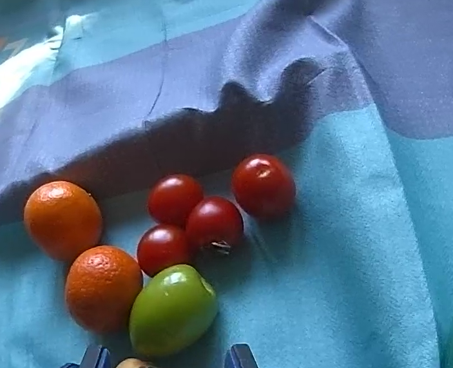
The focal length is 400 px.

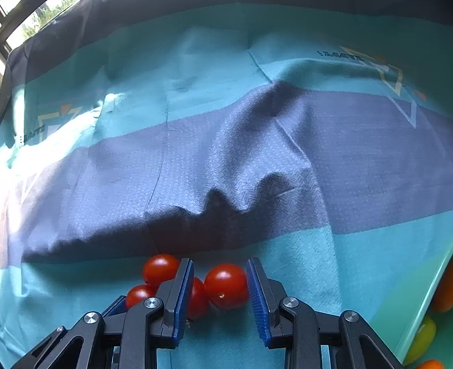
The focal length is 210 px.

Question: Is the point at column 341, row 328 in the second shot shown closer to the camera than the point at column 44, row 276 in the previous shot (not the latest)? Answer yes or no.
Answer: yes

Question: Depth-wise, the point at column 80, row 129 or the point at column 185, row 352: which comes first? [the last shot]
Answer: point at column 185, row 352

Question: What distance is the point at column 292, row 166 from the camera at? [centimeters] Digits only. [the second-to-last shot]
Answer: 20.0

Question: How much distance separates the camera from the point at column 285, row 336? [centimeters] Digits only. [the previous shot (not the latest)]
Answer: 16.1

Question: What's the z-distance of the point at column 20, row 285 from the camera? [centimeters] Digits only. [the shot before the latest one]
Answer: 22.1

